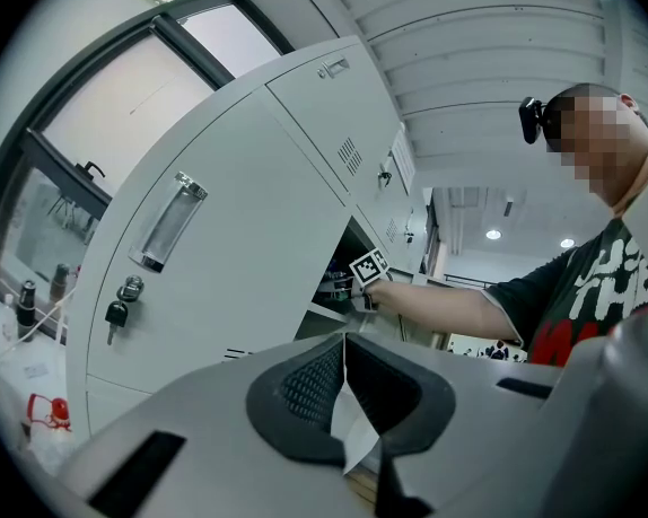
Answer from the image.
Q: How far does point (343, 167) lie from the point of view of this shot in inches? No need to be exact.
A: 13 in
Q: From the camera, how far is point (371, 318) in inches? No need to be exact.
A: 20 in
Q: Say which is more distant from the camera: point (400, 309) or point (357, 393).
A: Point (400, 309)
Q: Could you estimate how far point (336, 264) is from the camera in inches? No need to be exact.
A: 26 in
